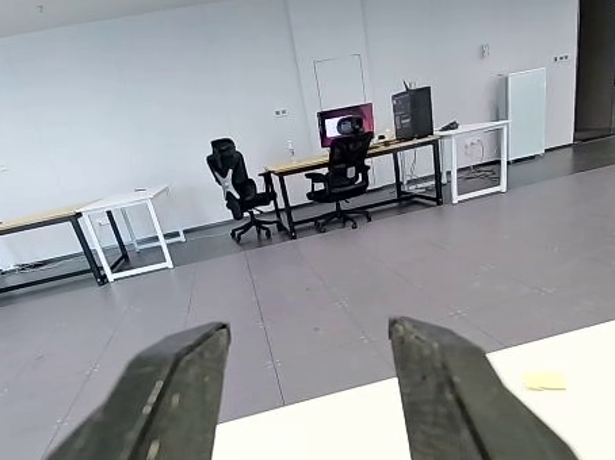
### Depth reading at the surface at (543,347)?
Roughly 0.413 m

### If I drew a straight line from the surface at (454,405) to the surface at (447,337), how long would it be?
Roughly 0.018 m

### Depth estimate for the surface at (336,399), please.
Roughly 0.392 m

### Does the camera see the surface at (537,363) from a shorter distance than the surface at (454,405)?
No

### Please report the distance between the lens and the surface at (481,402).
Roughly 0.060 m

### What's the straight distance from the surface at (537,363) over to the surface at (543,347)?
Roughly 0.028 m

